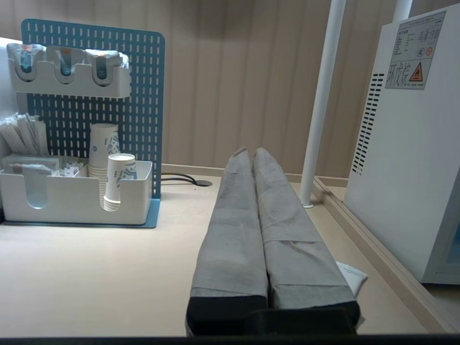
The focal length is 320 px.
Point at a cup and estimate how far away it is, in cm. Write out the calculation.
Location: (120, 164)
Edge pixels: (107, 176), (136, 178)
Size in pixels = sqrt((136 - 107)^2 + (178 - 176)^2) = 29 px
True size ≈ 5.6 cm
Distance = focal length * true size / size in pixels = 320 * 5.6 / 29 = 61.8 cm
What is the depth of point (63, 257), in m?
0.529
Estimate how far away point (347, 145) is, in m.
1.024
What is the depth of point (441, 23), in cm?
51.9
